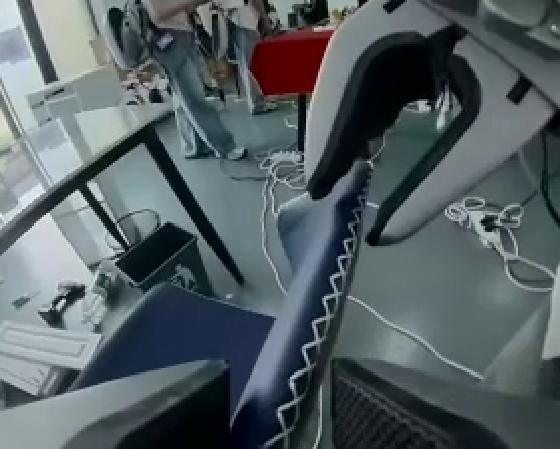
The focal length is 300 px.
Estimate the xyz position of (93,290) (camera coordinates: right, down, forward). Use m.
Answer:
(-0.837, 0.307, 1.236)

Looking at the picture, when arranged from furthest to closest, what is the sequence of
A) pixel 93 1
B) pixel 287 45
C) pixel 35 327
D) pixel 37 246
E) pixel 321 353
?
1. pixel 93 1
2. pixel 37 246
3. pixel 287 45
4. pixel 35 327
5. pixel 321 353

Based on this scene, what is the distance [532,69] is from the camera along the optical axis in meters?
0.090

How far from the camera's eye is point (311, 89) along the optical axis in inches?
63.06

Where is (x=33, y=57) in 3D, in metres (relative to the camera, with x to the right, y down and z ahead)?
(-3.101, -2.060, 2.865)

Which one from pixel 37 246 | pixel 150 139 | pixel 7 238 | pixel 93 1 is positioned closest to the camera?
pixel 7 238

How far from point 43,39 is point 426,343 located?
4.884m

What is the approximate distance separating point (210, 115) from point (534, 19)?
2151 mm

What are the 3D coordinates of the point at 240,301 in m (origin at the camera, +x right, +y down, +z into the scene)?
(-0.156, 0.307, 1.193)

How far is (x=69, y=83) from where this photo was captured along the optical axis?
8.314 ft

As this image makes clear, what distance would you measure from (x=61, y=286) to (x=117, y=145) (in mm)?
1105

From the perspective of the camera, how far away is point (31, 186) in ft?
1.655

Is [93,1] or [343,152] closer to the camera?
[343,152]

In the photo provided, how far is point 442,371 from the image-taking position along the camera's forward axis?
0.866m

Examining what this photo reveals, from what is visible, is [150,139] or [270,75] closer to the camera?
[150,139]

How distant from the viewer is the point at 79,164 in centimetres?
53.8

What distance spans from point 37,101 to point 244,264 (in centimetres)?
332.3

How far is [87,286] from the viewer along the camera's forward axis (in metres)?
1.335

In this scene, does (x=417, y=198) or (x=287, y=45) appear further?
(x=287, y=45)

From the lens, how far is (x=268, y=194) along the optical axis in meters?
1.779

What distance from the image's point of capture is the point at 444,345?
3.039 feet

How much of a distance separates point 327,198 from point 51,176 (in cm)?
61.0

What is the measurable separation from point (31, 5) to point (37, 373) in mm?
4315
